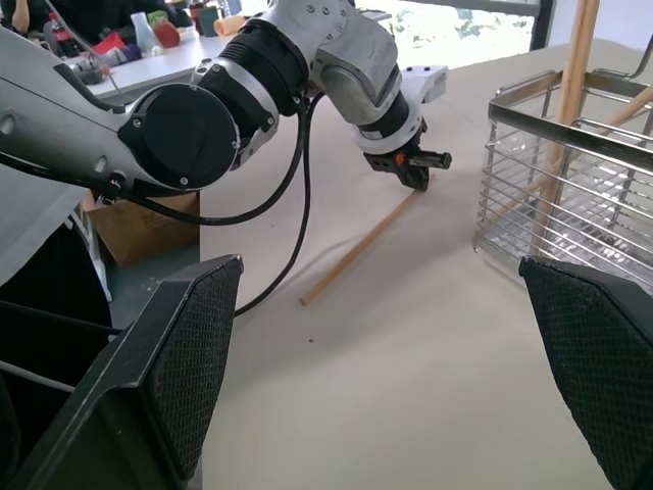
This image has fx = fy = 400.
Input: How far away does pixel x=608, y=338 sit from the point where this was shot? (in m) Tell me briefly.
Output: I'd estimate 0.07 m.
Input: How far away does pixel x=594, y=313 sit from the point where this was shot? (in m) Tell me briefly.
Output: I'd estimate 0.07 m.
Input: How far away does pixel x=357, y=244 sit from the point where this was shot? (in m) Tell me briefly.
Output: I'd estimate 0.40 m.
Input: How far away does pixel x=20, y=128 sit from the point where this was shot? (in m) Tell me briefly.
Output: I'd estimate 0.22 m.
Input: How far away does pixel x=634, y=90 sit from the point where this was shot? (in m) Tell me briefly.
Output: I'd estimate 0.26 m.
